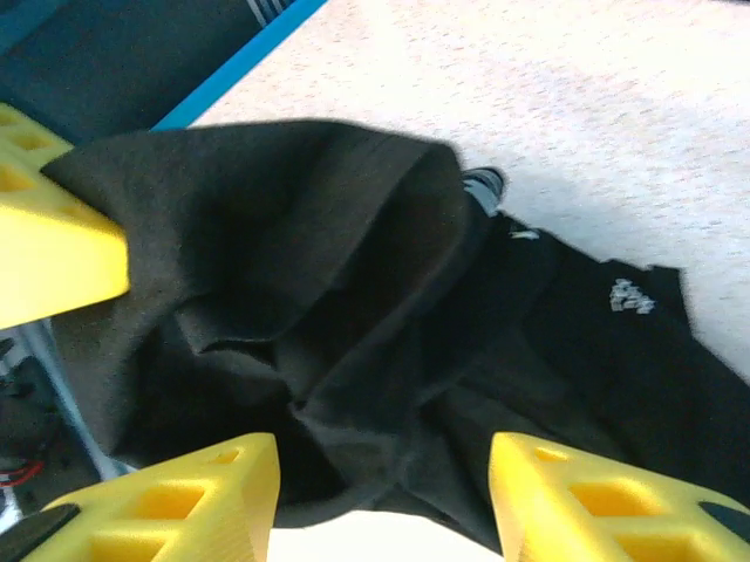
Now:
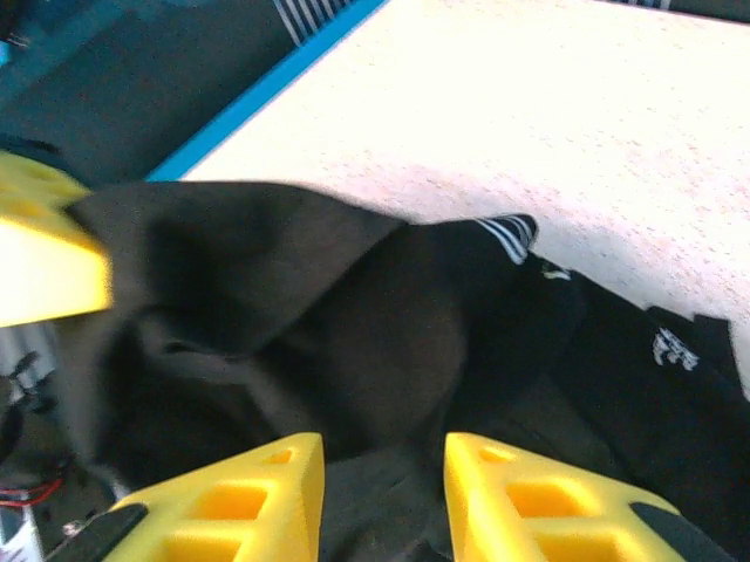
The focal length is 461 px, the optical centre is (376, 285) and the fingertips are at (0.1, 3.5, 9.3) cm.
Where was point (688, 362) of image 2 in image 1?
[645, 306]
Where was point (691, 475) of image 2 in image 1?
[648, 412]
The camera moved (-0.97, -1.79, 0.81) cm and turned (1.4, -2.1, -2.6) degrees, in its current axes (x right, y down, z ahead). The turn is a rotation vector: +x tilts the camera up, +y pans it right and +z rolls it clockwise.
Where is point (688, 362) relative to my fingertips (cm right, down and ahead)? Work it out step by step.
Match in image 1: (645, 306)
Lens distortion: small
Without the rotation = (645, 306) rotated by (-1.4, 2.1, 2.6) degrees = (667, 331)
Disparity in y = 331 - 362 = -31 px
Pixels from centre = 331 - 285 = 46 px
Depth = (focal length * move down - pixels from centre * move ahead) / disparity = (461 * (-1.79) - 46 * 0.81) / (-31) = (-825.19 - 37.26) / (-31) = -862.45 / (-31) = 27.8 cm
Right of the camera ≈ 19.1 cm
Down from the camera ≈ 4.7 cm
From the fingertips = (right, down, depth) - fingertips = (19.1, 4.7, 27.8) - (0.1, 3.5, 9.3) = (19.0, 1.2, 18.5) cm
Between the fingers? no
